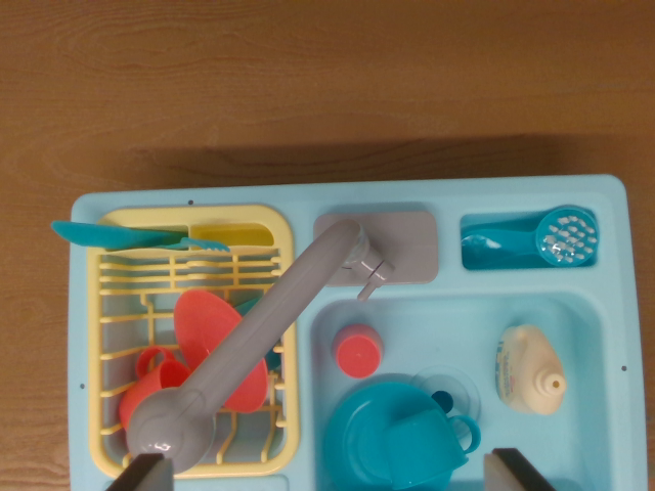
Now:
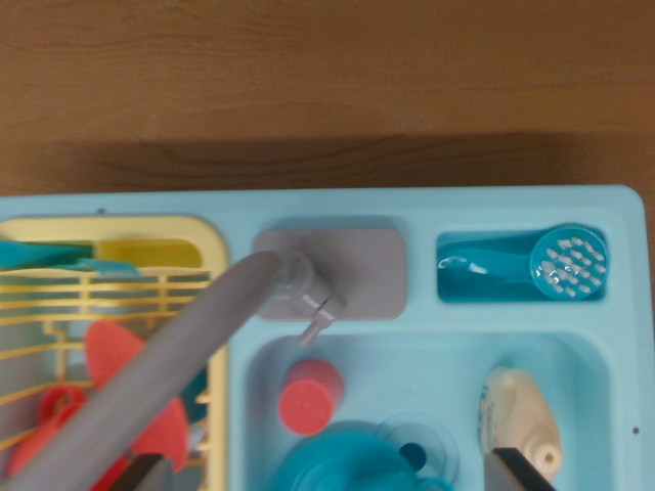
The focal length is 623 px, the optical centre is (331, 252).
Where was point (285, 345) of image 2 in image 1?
[336, 311]
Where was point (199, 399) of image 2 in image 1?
[275, 349]
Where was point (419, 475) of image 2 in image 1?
[448, 415]
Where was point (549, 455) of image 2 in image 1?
[555, 382]
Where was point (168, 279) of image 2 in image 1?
[239, 259]
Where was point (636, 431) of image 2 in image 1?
[624, 369]
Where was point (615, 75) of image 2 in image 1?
[601, 85]
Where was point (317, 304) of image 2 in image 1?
[372, 268]
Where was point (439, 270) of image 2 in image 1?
[462, 246]
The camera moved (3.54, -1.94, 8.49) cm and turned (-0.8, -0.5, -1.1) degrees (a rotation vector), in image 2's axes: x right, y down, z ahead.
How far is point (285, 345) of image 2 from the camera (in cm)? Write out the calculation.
In image 1: (336, 311)
Lens distortion: small
Without the rotation = (336, 311) rotated by (0.8, 0.5, 1.1) degrees = (340, 302)
Shift in x = 340 - 285 = 55 px
Pixels from centre = 340 - 331 = 9 px
Depth = (focal length * move right - pixels from centre * move ahead) / shift = (623 * 3.54 - 9 * 8.49) / 55 = (2205.42 - 76.41) / 55 = 2129.01 / 55 = 38.7 cm
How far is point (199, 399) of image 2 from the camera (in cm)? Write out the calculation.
In image 1: (275, 349)
Lens distortion: small
Without the rotation = (275, 349) rotated by (0.8, 0.5, 1.1) degrees = (279, 339)
Shift in x = 279 - 199 = 80 px
Pixels from centre = 279 - 331 = -52 px
Depth = (focal length * move right - pixels from centre * move ahead) / shift = (623 * 3.54 - (-52) * 8.49) / 80 = (2205.42 - (-441.48)) / 80 = 2646.9 / 80 = 33.1 cm
